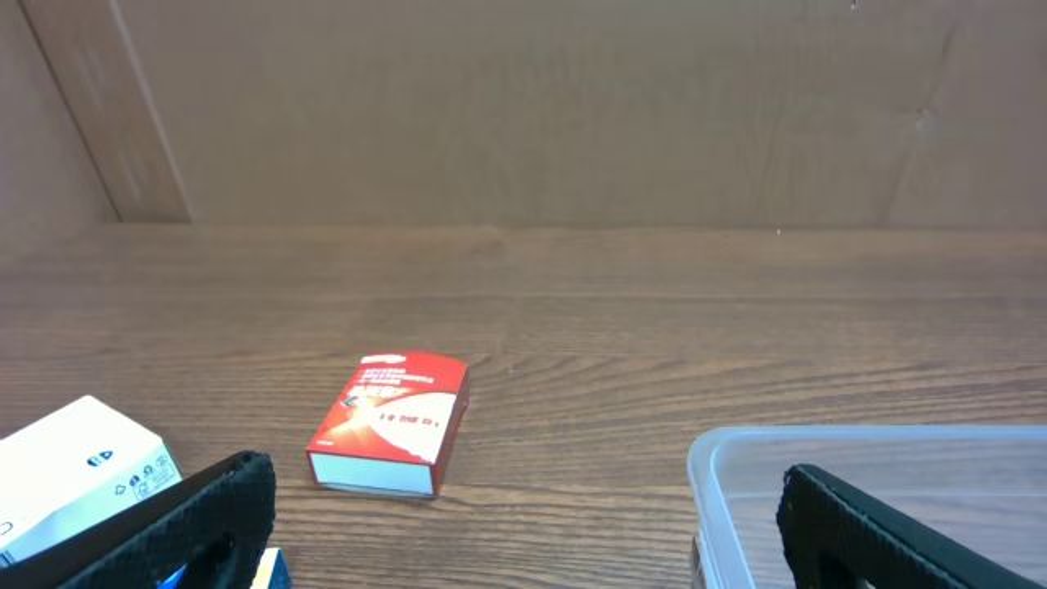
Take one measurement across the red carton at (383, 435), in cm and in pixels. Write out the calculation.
True size ≈ 9.0 cm
Endpoints: (365, 492), (411, 352)
Apparent size = √((411 − 365)² + (492 − 352)²) = 147 px
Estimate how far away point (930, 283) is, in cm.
49.3
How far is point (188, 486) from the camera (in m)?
0.076
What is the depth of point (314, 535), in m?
0.272
